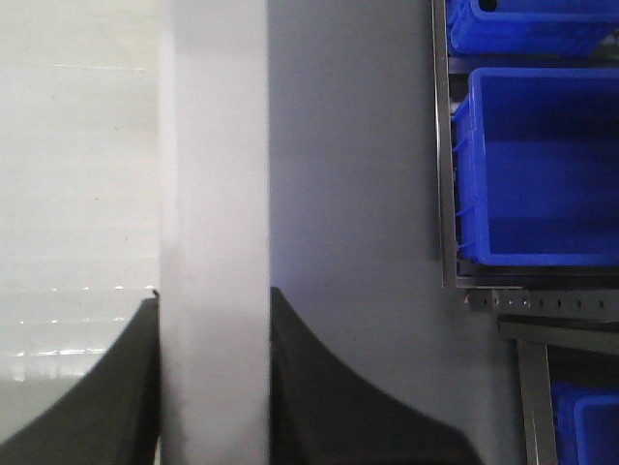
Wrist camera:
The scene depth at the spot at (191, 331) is 0.089 meters.
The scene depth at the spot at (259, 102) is 0.094 meters.
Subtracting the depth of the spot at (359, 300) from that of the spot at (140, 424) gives -0.925 meters.
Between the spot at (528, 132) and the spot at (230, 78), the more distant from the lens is the spot at (528, 132).
